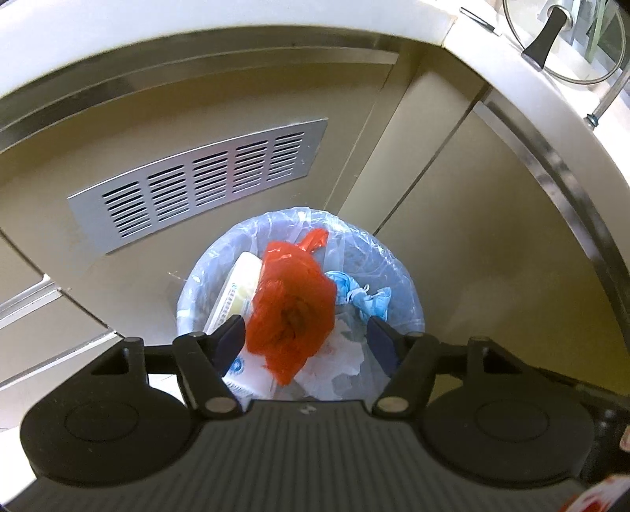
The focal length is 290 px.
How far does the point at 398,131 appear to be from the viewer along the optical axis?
0.317 m

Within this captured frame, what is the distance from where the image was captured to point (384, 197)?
381 mm

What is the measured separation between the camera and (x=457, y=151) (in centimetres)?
26.4

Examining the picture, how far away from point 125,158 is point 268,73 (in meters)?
0.113

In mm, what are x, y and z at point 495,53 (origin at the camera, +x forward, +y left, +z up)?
(163, -155, 162)

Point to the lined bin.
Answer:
(398, 276)

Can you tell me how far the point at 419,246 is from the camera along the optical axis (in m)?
0.359

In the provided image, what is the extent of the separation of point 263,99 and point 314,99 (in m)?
0.050

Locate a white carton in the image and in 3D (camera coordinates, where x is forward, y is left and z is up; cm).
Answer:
(237, 290), at (26.7, 6.4, -3.6)

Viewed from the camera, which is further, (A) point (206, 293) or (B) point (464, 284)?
(B) point (464, 284)

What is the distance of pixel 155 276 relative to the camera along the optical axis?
30.7 cm

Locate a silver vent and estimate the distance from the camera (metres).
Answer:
(201, 180), 0.232 metres

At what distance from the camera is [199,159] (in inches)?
8.31

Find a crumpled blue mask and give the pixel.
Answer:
(359, 292)

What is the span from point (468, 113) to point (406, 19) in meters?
0.122

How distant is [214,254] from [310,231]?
0.106 meters

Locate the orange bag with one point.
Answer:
(292,310)

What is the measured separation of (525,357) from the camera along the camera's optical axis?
0.258 meters

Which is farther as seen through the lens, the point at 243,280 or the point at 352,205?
the point at 352,205

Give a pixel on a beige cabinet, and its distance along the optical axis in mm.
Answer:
(471,221), 281 mm

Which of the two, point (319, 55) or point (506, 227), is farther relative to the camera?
point (506, 227)

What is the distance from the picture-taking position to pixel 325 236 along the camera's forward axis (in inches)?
12.77

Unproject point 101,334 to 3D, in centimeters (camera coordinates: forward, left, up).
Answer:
(32.8, 28.6, -11.5)
